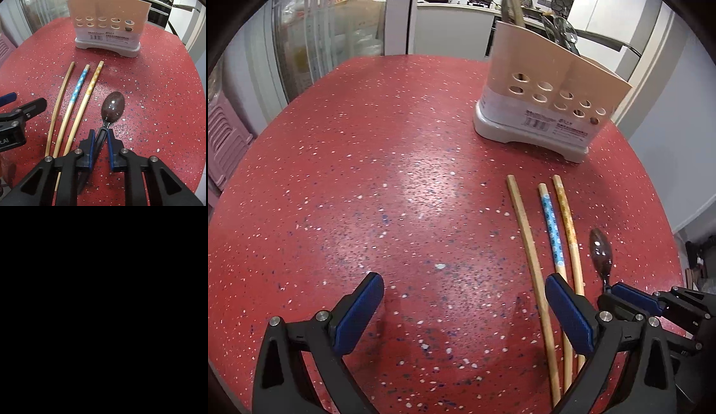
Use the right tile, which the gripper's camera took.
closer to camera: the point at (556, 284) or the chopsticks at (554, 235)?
The point at (556, 284).
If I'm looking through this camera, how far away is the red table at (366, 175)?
16.2 centimetres.
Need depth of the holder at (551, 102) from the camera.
15.8 centimetres.
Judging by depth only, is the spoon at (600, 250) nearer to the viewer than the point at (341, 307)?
No.
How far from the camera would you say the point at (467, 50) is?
135.2 centimetres.
